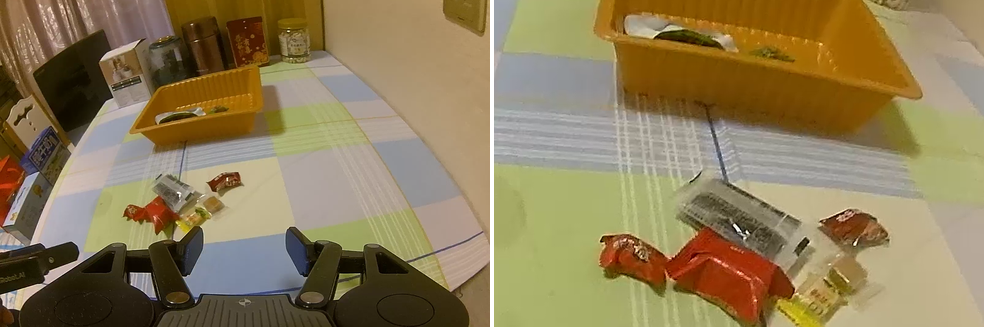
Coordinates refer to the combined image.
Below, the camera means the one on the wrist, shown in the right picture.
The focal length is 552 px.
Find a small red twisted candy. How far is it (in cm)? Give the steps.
Location: (629, 254)
Opposite edges: (601, 250), (666, 270)
Span in the image = sqrt((666 - 601)**2 + (270 - 250)**2) = 68 px
True span ~ 3.9 cm
Distance = focal length * true span / span in the image = 552 * 3.9 / 68 = 31.7 cm
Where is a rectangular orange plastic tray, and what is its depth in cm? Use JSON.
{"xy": [821, 92], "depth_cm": 42.8}
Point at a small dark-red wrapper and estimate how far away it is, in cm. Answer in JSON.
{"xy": [854, 229], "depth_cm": 36.4}
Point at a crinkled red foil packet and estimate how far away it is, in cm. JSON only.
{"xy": [726, 271], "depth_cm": 30.4}
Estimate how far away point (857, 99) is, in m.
0.43
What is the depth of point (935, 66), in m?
0.62
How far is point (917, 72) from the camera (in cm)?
59.2
